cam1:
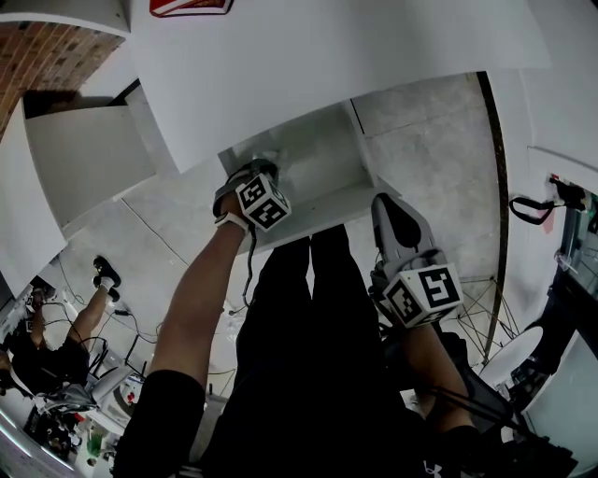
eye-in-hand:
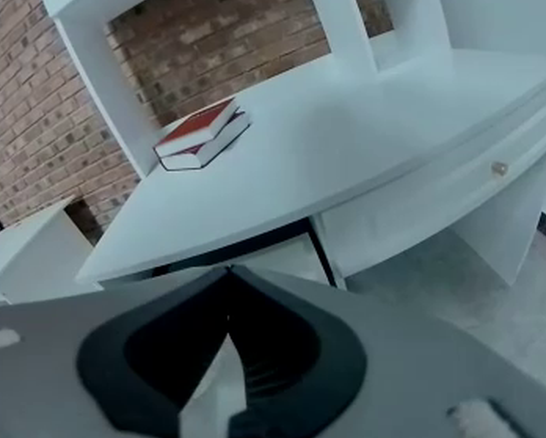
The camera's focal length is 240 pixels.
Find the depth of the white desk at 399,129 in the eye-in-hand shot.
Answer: 33.6 cm
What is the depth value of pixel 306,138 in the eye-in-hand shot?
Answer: 42.9 cm
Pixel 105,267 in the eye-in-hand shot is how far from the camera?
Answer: 32.7 cm
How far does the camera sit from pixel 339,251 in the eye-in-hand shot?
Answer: 36.9 cm
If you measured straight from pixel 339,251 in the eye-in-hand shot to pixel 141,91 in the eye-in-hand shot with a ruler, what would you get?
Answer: 82.6 cm
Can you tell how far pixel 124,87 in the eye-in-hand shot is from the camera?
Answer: 56.8 cm
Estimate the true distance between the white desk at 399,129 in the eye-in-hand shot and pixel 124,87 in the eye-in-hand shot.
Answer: 74.8 cm
